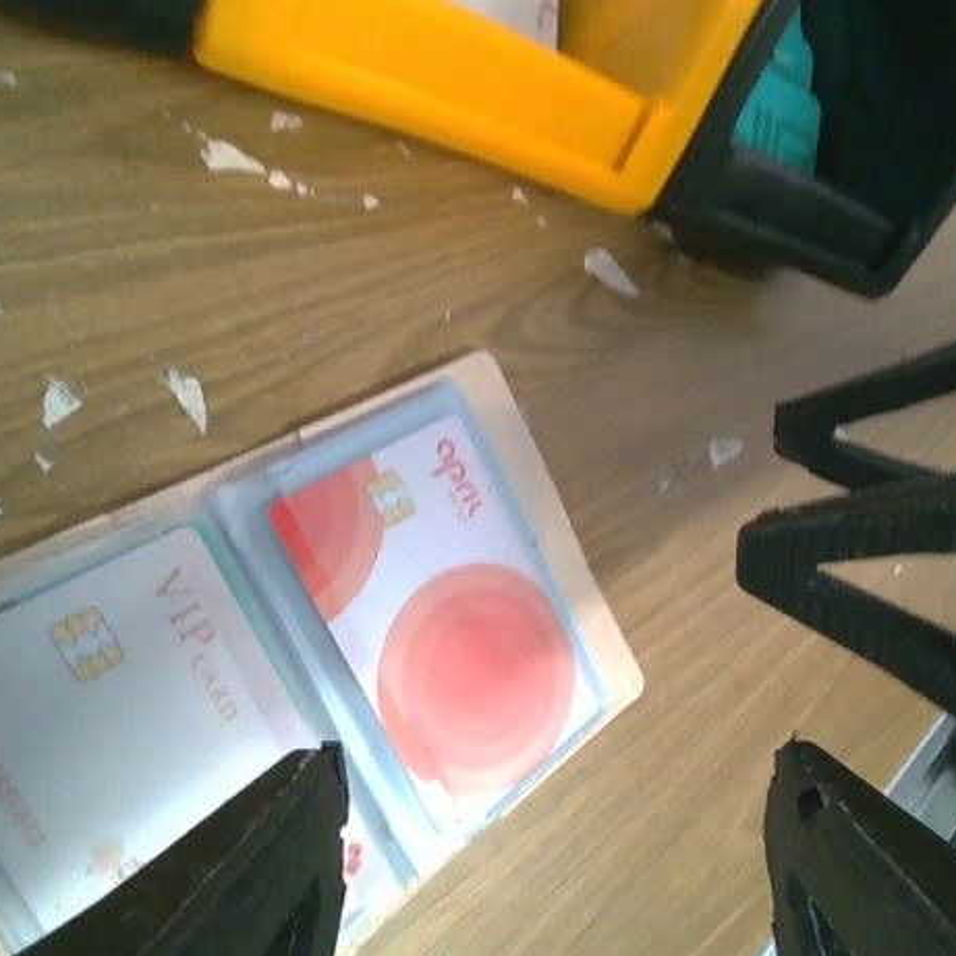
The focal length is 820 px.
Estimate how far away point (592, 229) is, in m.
0.255
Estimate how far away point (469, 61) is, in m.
0.179
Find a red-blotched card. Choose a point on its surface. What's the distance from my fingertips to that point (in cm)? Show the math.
Where the fingertips would meet: pixel (555, 798), depth ≈ 9.5 cm
Red-blotched card: pixel (448, 602), depth ≈ 19.1 cm
Ahead = object depth - fingertip depth = 19.1 - 9.5 = 9.6 cm
Right of the fingertips ≈ -2.4 cm
Down from the fingertips ≈ -1.2 cm
Distance = √(ahead² + right² + down²) = √(9.6² + (-2.4)² + (-1.2)²) = 10.0 cm
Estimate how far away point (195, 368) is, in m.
0.175
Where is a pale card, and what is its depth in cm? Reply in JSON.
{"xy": [73, 726], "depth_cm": 14.0}
